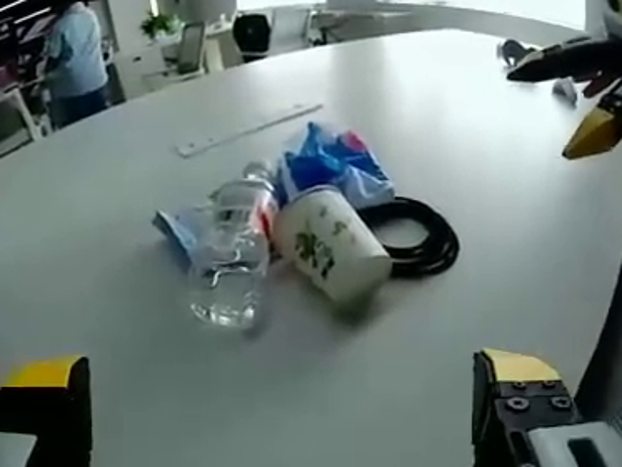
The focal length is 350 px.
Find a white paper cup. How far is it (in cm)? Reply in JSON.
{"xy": [321, 234], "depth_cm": 25.8}
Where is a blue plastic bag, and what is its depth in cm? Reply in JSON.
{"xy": [327, 159], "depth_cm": 34.7}
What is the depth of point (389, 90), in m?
0.708
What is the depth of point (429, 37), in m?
1.351
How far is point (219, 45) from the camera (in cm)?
334.1
